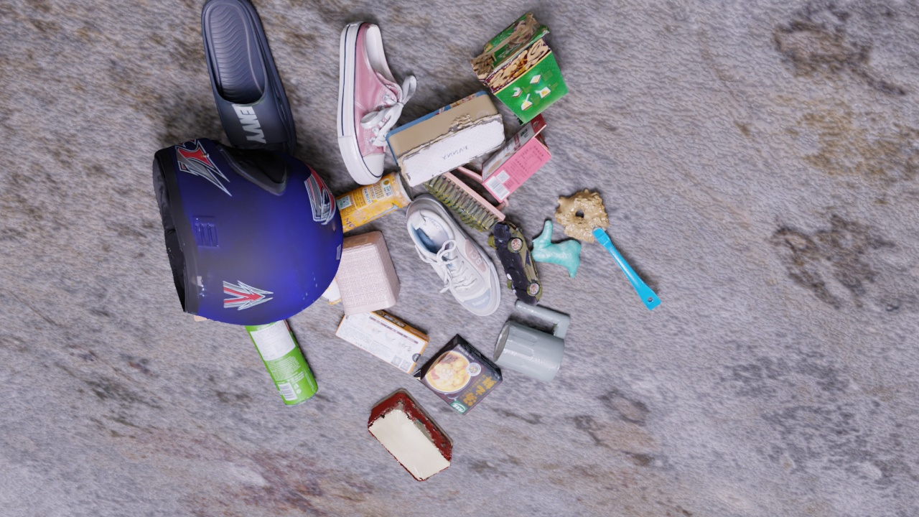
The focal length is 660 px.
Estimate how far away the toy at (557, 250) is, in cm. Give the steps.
Endpoints: (532, 240), (579, 262)
Real span ≈ 8.8 cm
Span in pixels = √((579 - 532)² + (262 - 240)²) = 52 px
Depth = focal length × real span / span in pixels = 660 × 8.8 / 52 = 111.7 cm
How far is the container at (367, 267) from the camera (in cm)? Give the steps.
Endpoints: (354, 235), (375, 310)
Real span ≈ 13.0 cm
Span in pixels = √((375 - 354)² + (310 - 235)²) = 78 px
Depth = focal length × real span / span in pixels = 660 × 13.0 / 78 = 110.0 cm
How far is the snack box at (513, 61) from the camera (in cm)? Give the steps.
Endpoints: (499, 32), (552, 104)
Real span ≈ 13.0 cm
Span in pixels = √((552 - 499)² + (104 - 32)²) = 89 px
Depth = focal length × real span / span in pixels = 660 × 13.0 / 89 = 96.4 cm
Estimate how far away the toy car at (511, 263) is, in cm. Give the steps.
Endpoints: (497, 222), (536, 304)
Real span ≈ 15.2 cm
Span in pixels = √((536 - 497)² + (304 - 222)²) = 91 px
Depth = focal length × real span / span in pixels = 660 × 15.2 / 91 = 110.2 cm
